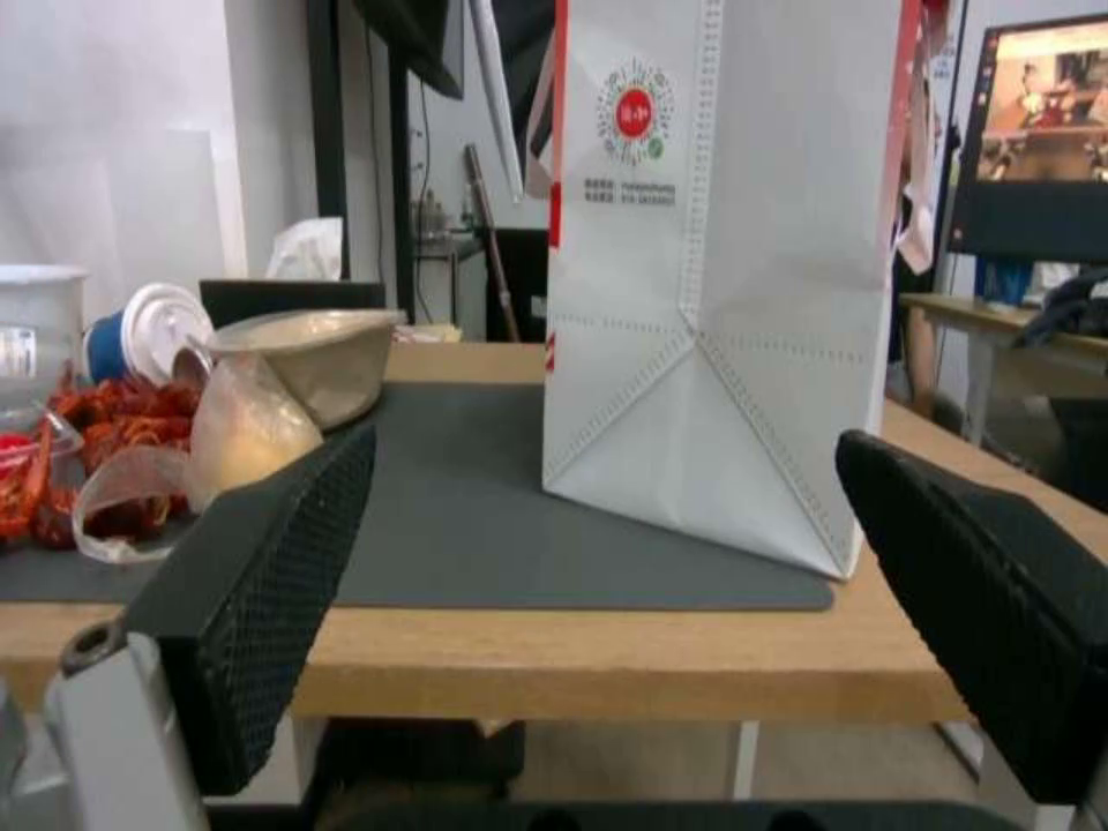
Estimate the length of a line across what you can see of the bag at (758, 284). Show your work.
Actual size ~ 18.8 cm
Endpoints: (549, 277), (890, 290)
Size in pixels = sqrt((890 - 549)**2 + (290 - 277)**2) = 341 px
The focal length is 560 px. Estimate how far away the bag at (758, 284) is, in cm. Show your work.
Depth = focal length * actual size / size in pixels = 560 * 18.8 / 341 = 30.9 cm
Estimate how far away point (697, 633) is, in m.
0.257
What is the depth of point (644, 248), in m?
0.326
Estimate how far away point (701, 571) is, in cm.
30.2
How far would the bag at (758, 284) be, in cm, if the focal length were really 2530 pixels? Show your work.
Depth = focal length * actual size / size in pixels = 2530 * 18.8 / 341 = 139.5 cm
